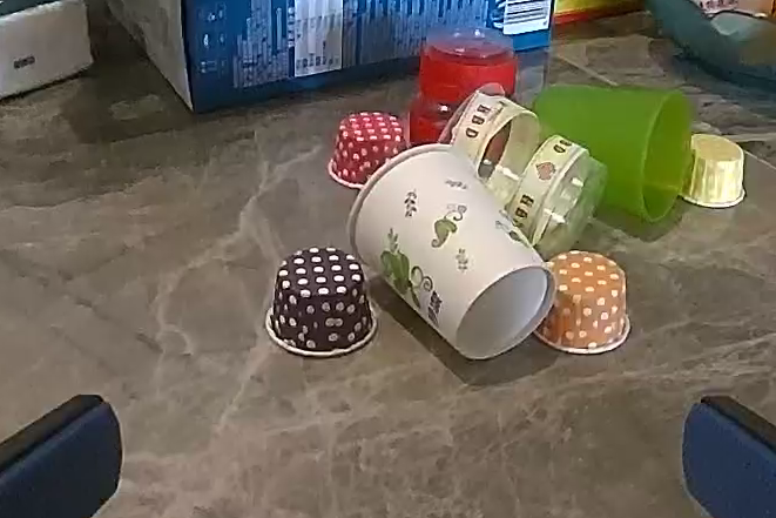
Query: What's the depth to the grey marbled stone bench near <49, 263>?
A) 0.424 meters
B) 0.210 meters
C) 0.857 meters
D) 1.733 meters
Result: A)
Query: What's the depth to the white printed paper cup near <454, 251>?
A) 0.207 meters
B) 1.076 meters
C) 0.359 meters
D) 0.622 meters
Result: C)
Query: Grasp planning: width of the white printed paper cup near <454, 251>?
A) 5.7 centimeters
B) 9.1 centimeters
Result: A)
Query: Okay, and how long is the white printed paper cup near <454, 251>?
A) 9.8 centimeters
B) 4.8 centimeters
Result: A)
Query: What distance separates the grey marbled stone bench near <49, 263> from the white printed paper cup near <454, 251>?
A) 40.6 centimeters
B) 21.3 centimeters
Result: B)
